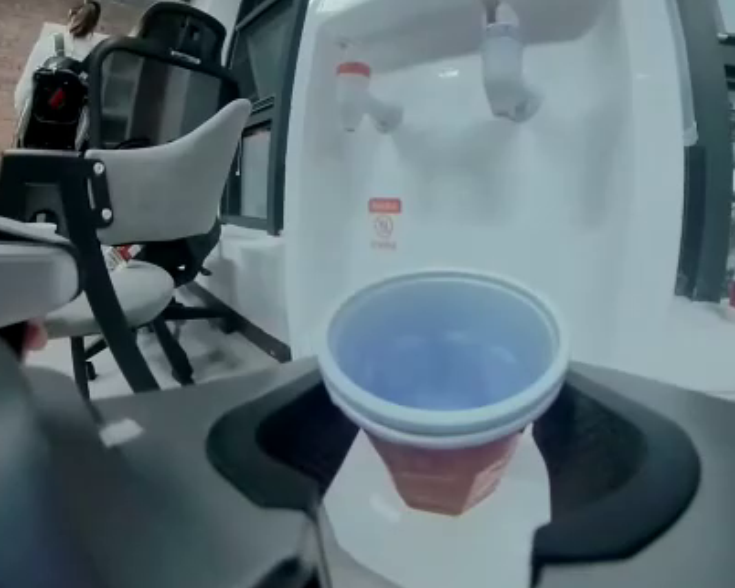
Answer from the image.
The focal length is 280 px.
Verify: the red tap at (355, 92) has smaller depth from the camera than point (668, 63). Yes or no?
no

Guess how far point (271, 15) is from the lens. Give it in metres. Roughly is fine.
1.27

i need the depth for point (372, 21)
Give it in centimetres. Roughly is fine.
16

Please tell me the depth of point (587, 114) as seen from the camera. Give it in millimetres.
100

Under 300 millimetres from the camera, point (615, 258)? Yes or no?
yes

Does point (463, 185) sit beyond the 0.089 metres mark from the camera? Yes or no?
yes

